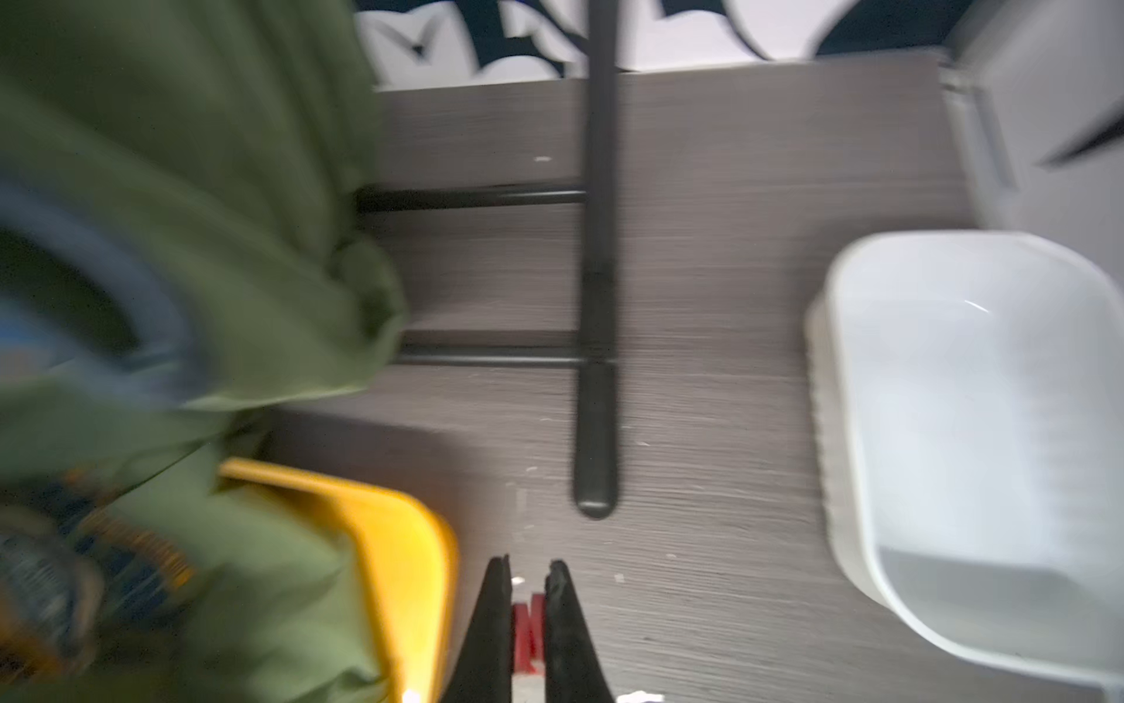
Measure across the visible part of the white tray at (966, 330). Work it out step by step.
True span ≈ 24.7 cm
Edge pixels: (965, 232), (965, 658)
Span in pixels = 658 - 232 = 426 px
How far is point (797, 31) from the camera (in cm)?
40.1
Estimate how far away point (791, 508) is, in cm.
29.5
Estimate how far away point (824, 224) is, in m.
0.355
